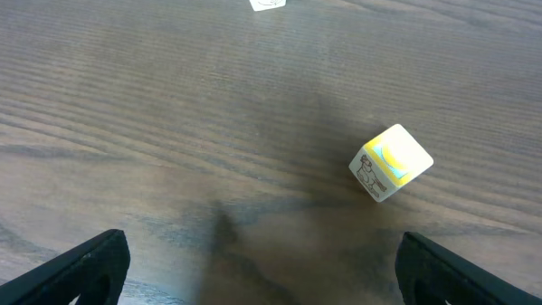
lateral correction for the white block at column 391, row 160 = right
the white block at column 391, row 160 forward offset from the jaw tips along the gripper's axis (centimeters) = 7.1
